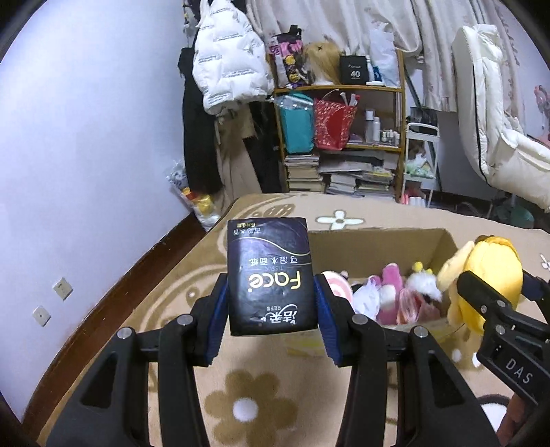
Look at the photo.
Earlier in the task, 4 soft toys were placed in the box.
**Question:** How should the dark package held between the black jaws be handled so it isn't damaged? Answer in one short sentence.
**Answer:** Grip it lightly by its sides so it doesn't get crushed.

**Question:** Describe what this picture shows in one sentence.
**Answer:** Black gripper jaws hold a dark package with upside-down lettering in a room with a flower-patterned rug, an open box of colorful soft toys and a full shelf against the back wall.

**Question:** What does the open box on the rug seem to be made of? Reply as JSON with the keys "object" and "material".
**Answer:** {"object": "open box", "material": "cardboard"}

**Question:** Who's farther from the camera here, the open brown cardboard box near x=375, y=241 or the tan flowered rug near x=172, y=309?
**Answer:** tan flowered rug

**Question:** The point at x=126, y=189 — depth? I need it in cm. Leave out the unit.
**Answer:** 90.3

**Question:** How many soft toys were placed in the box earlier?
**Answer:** 4 soft toys

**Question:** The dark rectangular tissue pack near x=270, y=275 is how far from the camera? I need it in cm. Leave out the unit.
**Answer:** 10.5

